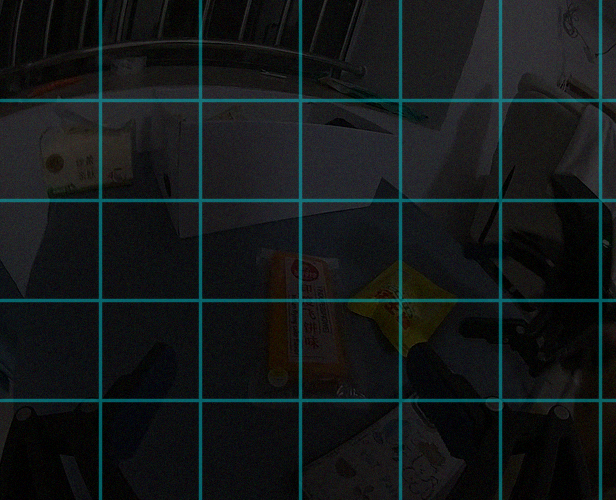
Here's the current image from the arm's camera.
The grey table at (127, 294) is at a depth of 19.0 centimetres.
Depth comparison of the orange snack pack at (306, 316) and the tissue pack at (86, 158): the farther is the tissue pack.
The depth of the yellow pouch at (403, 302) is 23.7 centimetres.
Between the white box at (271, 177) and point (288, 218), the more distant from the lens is point (288, 218).
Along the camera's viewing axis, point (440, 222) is 105.5 centimetres out.
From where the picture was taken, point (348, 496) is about 11.2 centimetres away.
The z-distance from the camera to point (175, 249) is 24.4 centimetres.
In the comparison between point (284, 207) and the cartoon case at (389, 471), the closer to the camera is the cartoon case at (389, 471).
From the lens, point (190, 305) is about 20.1 centimetres away.
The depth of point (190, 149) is 20.3 centimetres.
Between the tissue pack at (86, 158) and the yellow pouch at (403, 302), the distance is 39.2 centimetres.
